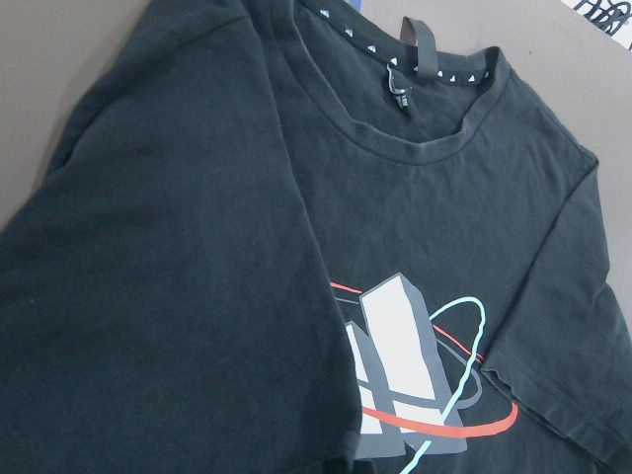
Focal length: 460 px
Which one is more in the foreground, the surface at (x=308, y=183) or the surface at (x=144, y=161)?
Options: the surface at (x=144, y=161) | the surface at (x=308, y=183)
the surface at (x=144, y=161)
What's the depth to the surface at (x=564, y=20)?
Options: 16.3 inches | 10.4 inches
16.3 inches
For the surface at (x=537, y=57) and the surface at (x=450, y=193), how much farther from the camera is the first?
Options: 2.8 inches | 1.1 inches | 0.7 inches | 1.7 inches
2.8 inches
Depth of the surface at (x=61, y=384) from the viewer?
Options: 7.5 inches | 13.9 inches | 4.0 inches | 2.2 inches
7.5 inches
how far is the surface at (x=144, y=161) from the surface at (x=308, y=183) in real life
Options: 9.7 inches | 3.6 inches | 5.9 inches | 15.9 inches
3.6 inches
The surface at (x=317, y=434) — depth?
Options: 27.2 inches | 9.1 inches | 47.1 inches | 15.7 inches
9.1 inches
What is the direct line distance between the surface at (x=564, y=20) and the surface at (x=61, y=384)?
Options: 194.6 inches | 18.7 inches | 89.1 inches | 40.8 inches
18.7 inches
